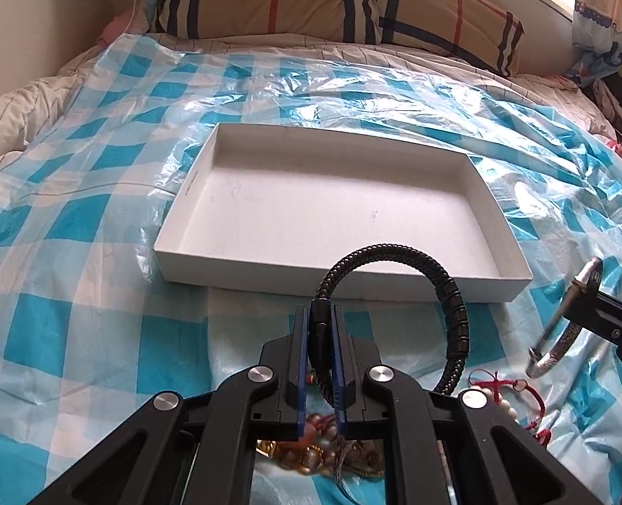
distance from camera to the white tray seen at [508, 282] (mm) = 202
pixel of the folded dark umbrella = folded dark umbrella not visible
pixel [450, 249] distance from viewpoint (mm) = 263
